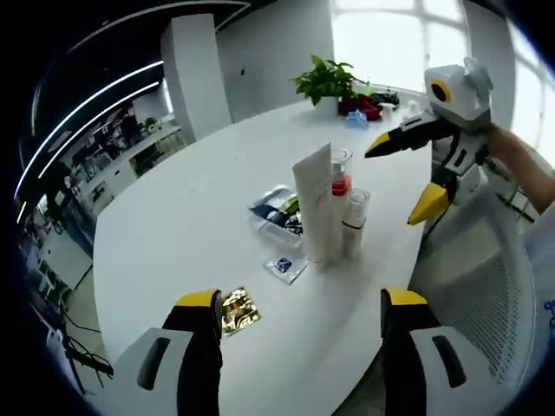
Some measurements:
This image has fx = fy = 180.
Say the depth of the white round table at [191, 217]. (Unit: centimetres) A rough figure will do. Estimated at 41 centimetres.
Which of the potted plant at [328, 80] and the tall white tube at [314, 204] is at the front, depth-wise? I'd say the tall white tube.
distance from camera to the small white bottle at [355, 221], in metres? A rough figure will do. The camera is 0.22 metres from the small white bottle at [355, 221].
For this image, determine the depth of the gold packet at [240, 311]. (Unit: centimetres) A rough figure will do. The gold packet at [240, 311] sits about 24 centimetres away.
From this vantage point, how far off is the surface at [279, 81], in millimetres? That's 2220 millimetres.
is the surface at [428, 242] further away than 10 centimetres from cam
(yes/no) yes
